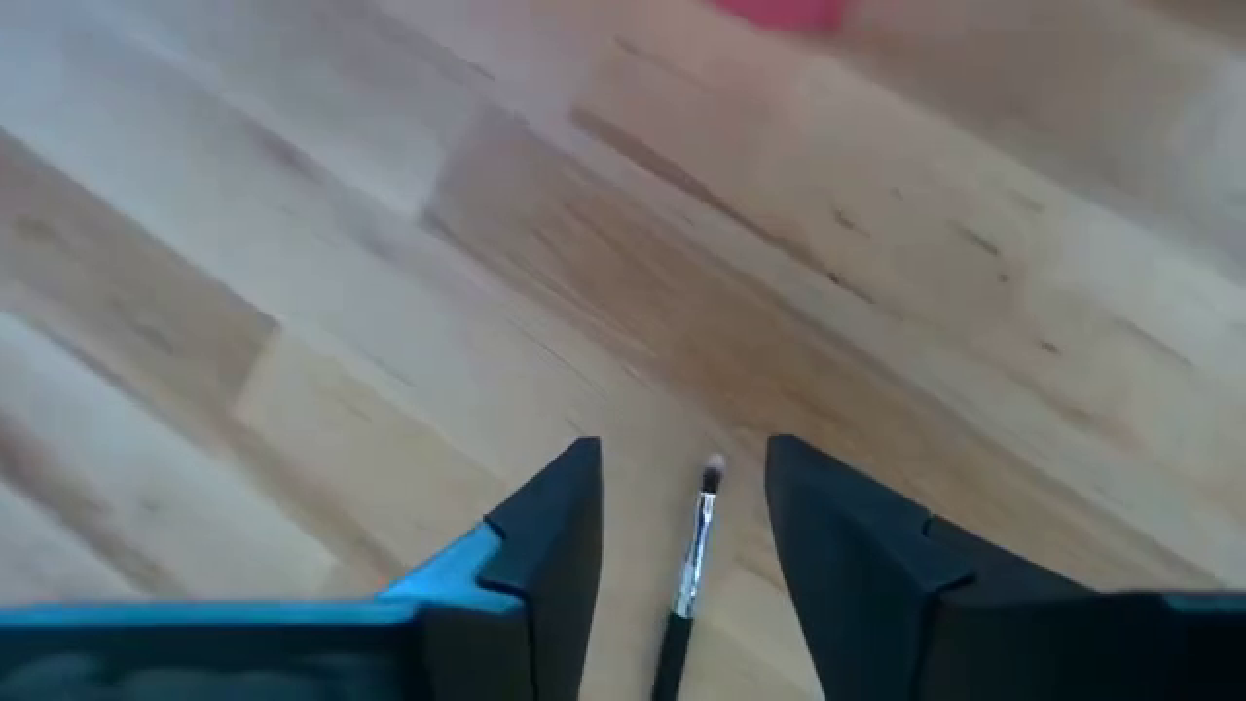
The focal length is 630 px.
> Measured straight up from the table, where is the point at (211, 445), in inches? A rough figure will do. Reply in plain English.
Its height is 0 inches.
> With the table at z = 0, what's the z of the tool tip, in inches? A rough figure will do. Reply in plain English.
I'd estimate 2 inches.
